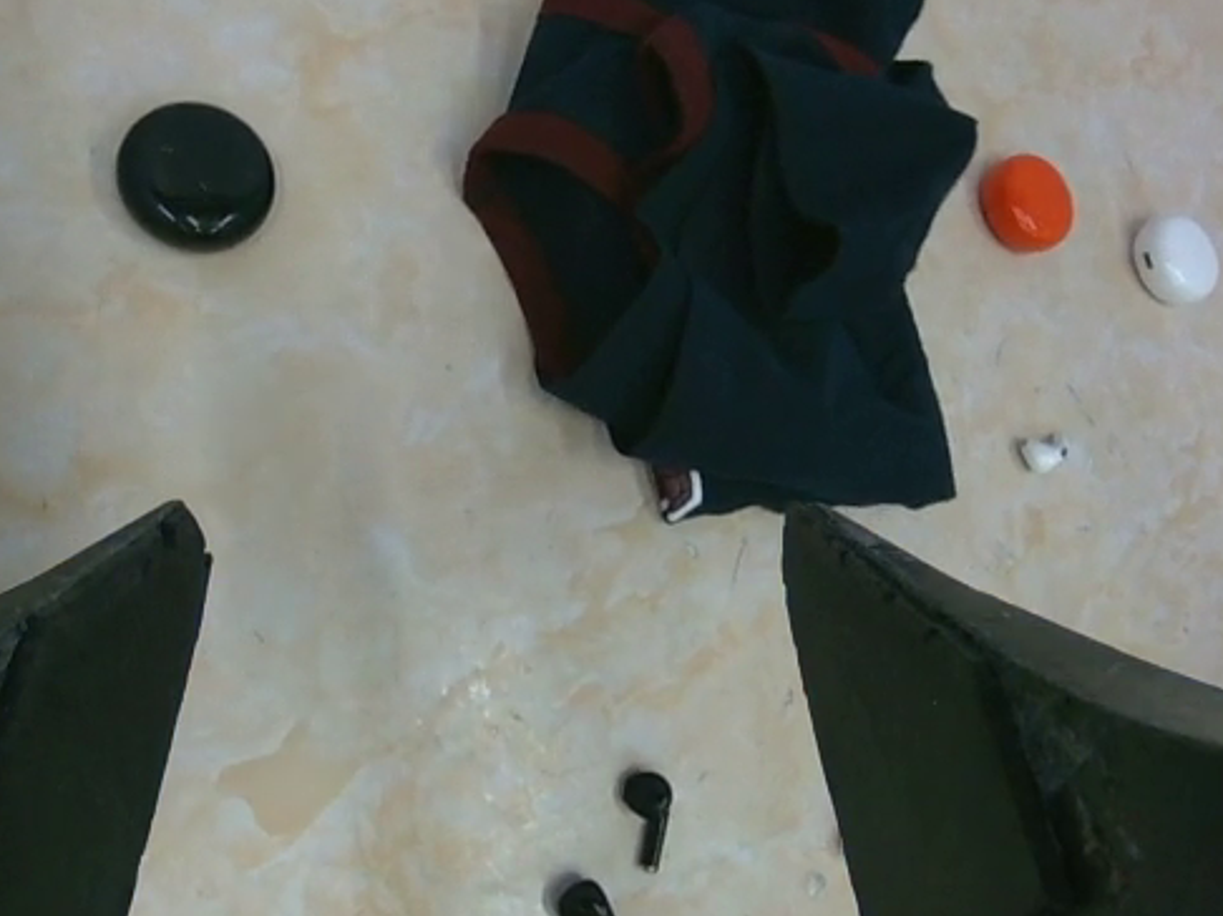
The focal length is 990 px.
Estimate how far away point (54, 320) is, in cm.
29.8
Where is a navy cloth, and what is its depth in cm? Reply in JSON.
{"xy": [708, 187], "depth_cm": 35.4}
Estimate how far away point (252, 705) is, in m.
0.295
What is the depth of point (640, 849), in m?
0.334
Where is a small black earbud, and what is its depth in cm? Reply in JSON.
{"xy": [645, 791], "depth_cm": 33.4}
